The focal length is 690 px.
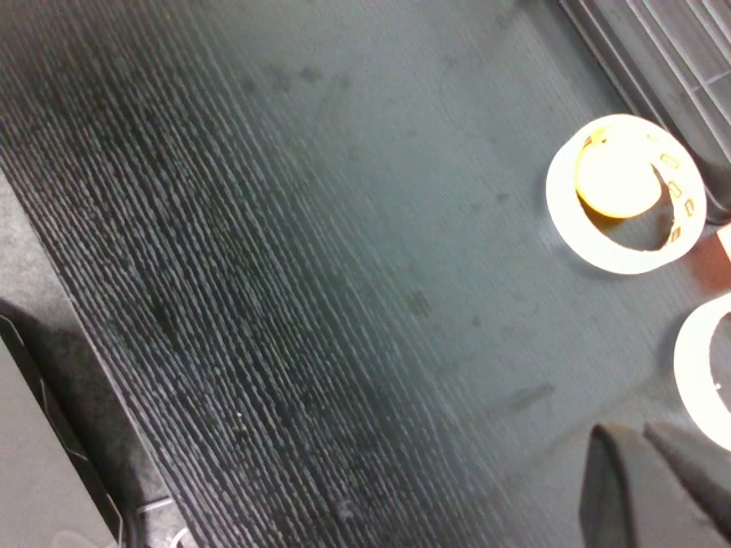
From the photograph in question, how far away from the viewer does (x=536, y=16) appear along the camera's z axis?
433 millimetres

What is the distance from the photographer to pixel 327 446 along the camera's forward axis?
0.335 meters

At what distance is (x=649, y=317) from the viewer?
39.9 cm

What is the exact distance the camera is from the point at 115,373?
1.048 ft

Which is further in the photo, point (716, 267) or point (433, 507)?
point (716, 267)

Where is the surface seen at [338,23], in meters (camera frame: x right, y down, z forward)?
(-0.014, -0.151, 0.396)

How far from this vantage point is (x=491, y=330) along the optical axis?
373mm

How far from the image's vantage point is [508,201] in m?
0.395

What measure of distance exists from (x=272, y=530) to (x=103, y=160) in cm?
19.5

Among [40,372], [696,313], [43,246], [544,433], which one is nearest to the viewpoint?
[43,246]

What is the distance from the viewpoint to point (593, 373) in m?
0.381

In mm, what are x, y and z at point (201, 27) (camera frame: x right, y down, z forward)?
(-87, -140, 374)

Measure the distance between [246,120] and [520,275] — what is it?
17.1 centimetres

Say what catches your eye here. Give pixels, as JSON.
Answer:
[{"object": "tape ring", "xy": [623, 194]}]

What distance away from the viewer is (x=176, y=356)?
328 mm

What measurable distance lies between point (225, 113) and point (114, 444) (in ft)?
2.782

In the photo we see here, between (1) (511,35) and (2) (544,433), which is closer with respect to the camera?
(2) (544,433)

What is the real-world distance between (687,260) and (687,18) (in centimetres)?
15.6
